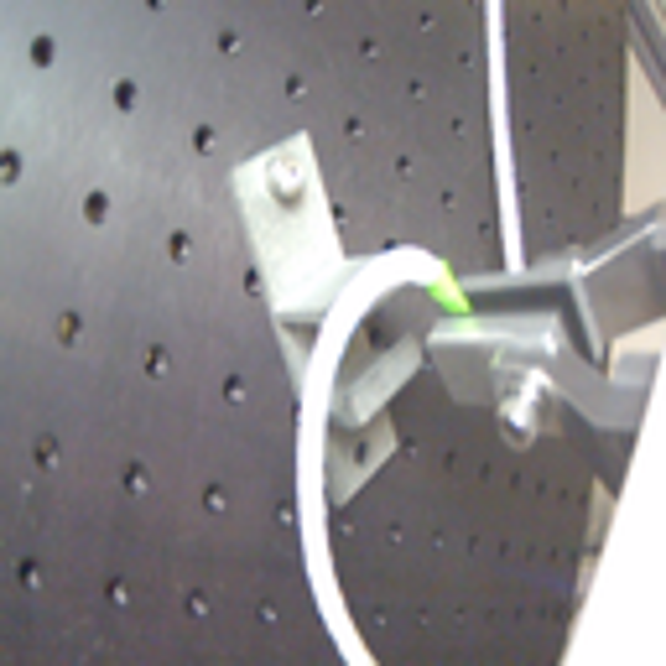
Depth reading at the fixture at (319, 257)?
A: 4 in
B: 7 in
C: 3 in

B

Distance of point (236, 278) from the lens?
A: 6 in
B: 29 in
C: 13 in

A

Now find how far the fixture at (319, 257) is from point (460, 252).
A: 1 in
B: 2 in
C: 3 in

C

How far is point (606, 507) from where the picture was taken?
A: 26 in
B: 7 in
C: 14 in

A

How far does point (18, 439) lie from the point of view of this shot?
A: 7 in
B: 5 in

B

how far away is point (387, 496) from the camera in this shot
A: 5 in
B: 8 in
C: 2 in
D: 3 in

B

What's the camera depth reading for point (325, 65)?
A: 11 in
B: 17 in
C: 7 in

C

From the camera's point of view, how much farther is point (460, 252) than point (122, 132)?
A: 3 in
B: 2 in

A

